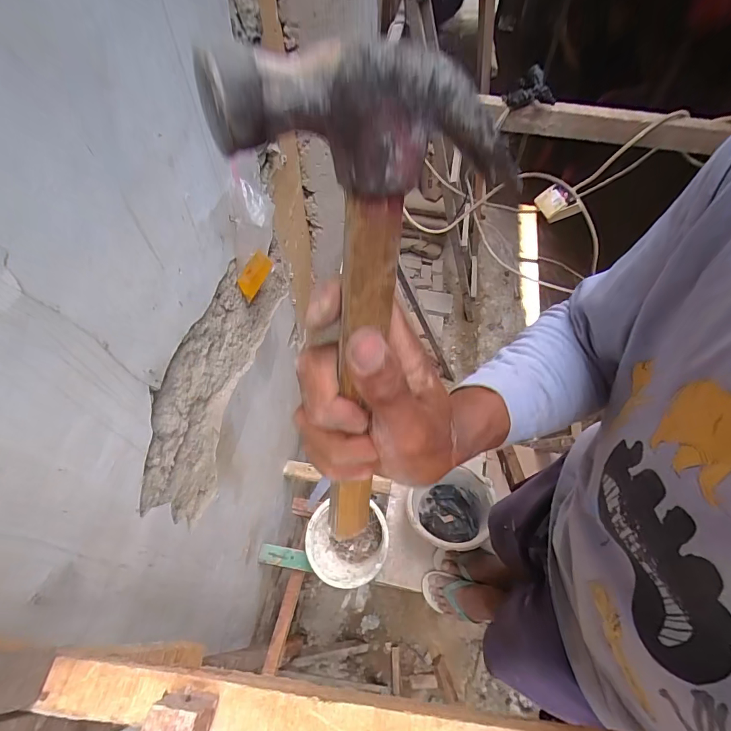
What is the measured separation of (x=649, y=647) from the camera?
25.9 centimetres

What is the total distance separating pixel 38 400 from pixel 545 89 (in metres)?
1.163

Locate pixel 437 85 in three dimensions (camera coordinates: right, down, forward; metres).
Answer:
(0.025, -0.097, 0.142)

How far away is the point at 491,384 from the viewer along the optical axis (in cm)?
31.2

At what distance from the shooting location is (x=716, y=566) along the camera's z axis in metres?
0.199

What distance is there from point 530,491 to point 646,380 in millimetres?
525

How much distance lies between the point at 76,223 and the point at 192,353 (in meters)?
0.312

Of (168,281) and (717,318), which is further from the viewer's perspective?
(168,281)

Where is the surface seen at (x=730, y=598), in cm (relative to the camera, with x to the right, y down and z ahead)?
(17.2, 10.9, 19.2)

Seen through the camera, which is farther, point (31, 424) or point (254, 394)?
point (254, 394)

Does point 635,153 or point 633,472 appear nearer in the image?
point 633,472

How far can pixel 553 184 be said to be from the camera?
111.8 centimetres

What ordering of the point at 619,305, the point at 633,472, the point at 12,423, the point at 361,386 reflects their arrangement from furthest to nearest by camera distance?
the point at 12,423
the point at 619,305
the point at 633,472
the point at 361,386

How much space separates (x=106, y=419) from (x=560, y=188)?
1172mm

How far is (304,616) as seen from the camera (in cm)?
211.6

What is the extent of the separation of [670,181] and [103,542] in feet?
5.361

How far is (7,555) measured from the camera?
406 millimetres

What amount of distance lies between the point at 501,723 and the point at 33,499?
485 millimetres

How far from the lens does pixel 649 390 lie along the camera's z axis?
281mm

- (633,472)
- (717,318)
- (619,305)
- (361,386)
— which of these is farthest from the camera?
(619,305)

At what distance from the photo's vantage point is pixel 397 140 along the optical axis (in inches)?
5.74

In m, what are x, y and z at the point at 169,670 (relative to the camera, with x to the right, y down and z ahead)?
(-0.164, 0.255, 0.342)

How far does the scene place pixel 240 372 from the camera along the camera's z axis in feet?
2.959
